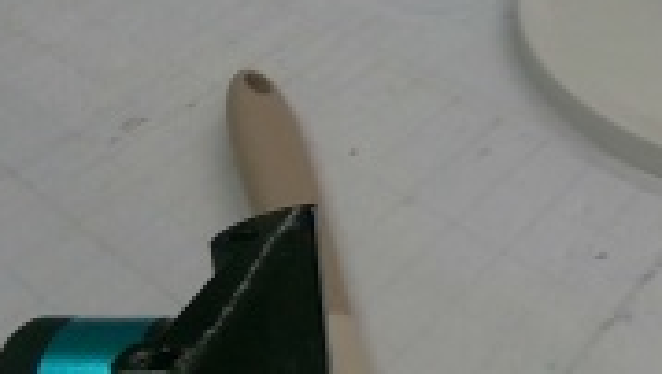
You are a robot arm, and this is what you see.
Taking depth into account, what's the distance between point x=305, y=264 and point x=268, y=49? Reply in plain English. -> Just about 24.2 cm.
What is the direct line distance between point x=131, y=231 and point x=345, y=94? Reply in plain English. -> It comes to 9.0 cm.
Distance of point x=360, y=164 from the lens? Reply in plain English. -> Its depth is about 27.6 cm.
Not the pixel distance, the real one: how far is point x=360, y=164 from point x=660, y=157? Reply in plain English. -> About 9.9 cm, straight-line.
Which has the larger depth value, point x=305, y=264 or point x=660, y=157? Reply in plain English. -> That would be point x=660, y=157.
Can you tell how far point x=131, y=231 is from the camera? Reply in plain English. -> Close to 27.0 cm.
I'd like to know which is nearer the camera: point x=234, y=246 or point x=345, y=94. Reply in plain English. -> Looks like point x=234, y=246.
